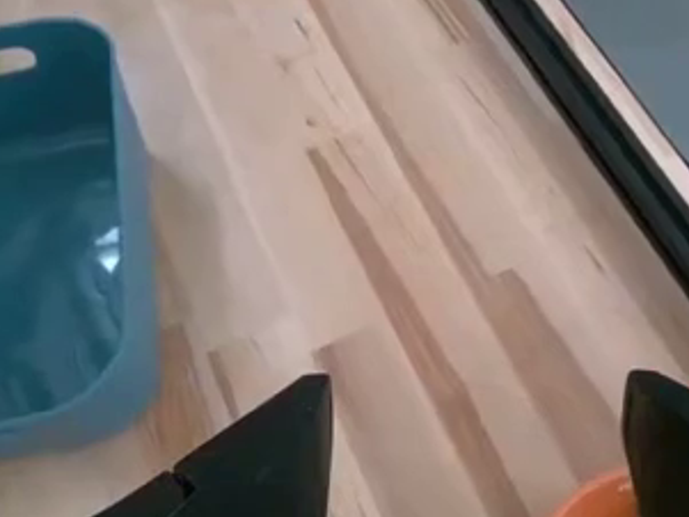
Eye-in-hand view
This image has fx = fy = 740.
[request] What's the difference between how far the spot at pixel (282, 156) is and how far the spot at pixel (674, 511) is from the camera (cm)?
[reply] 34.6cm
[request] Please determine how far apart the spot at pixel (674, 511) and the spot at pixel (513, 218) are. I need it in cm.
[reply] 31.9cm
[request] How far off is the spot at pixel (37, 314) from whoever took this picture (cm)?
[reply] 40.1cm
